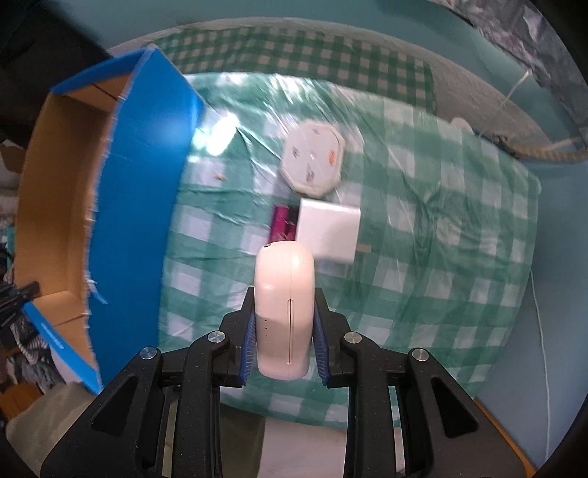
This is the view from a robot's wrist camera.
Side to side, the width of the white block is about 5 centimeters.
From the viewpoint of this photo, the cloth is 20 centimeters away.
The white block lies at roughly 18 centimeters from the camera.
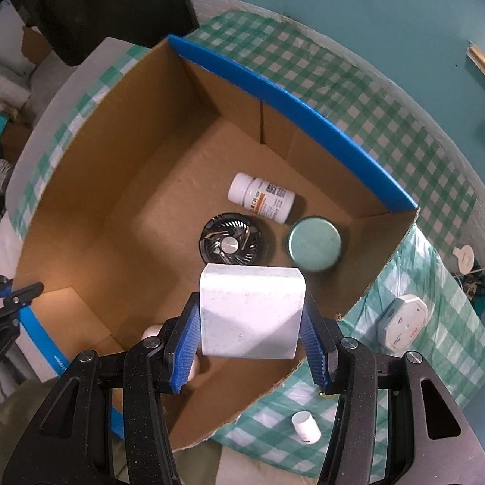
Side to side, the width of the white pill bottle is about 3 centimeters.
From the viewpoint of this photo, the box is 21 centimeters away.
The white block-shaped charger lies at roughly 11 centimeters from the camera.
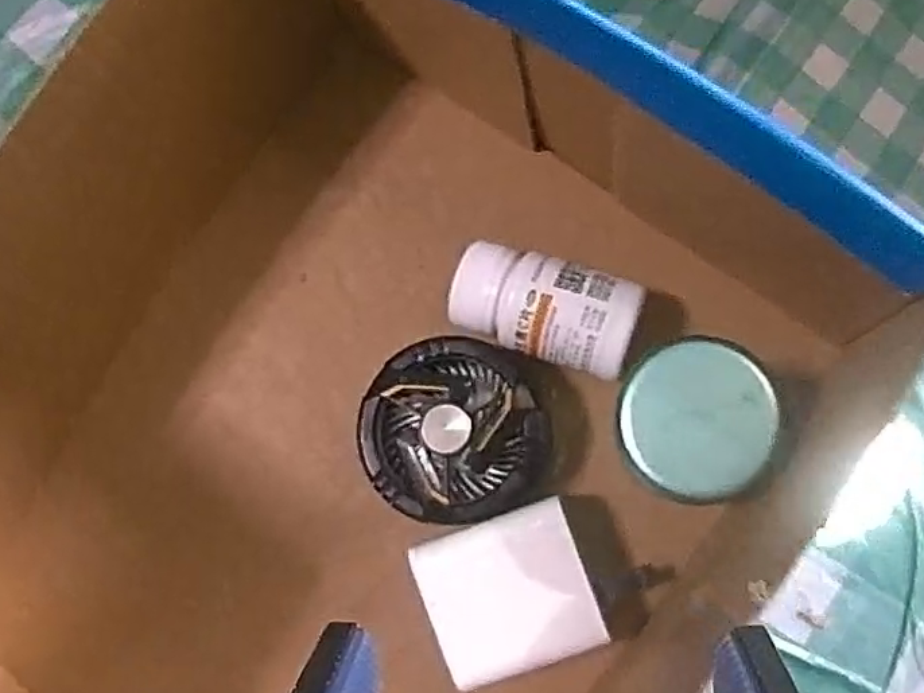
Side to side, the width of the white charger is about 5 centimeters.
From the viewpoint of this photo, the white charger is 25 centimeters away.
The fan lies at roughly 25 centimeters from the camera.
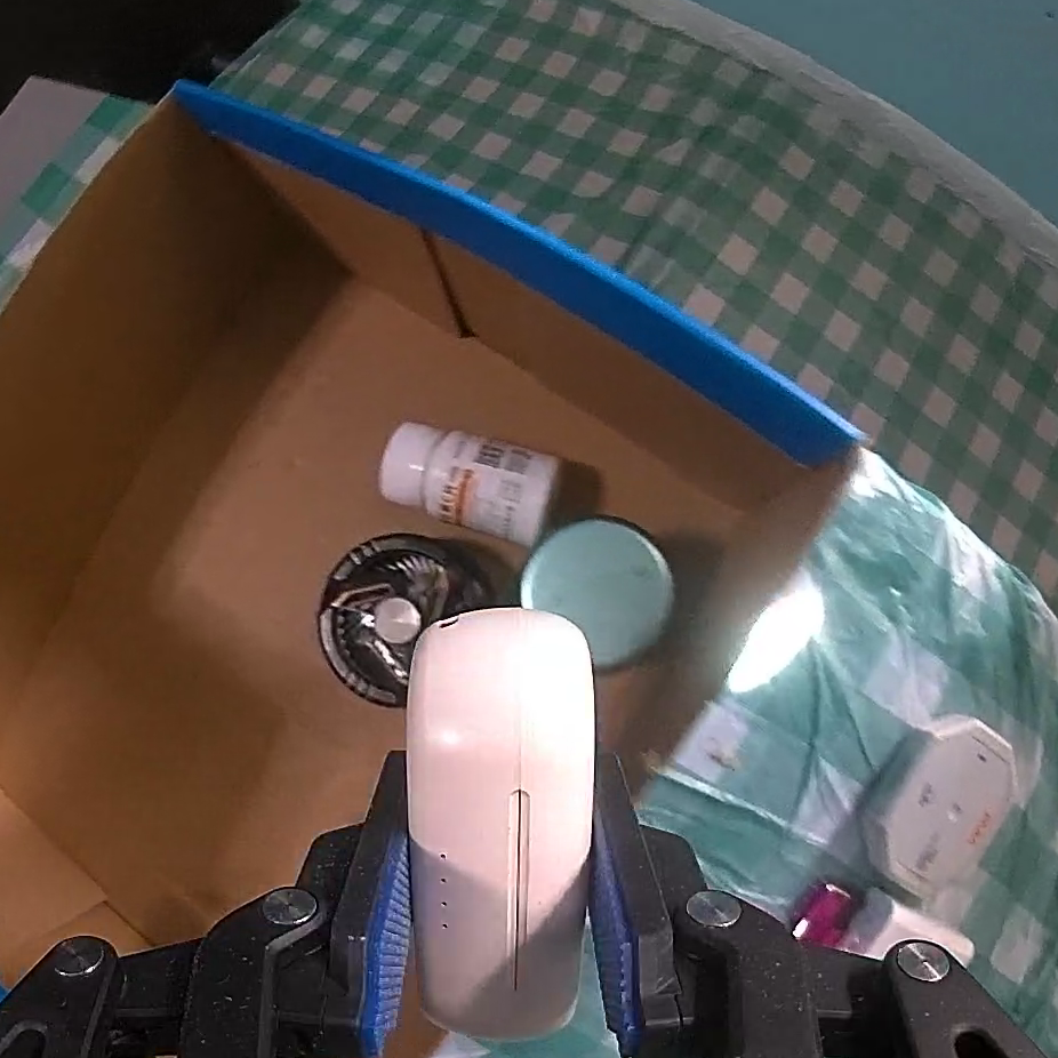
From the viewpoint of this photo, the white octagonal gadget is 22 centimeters away.
The open cardboard box lies at roughly 28 centimeters from the camera.
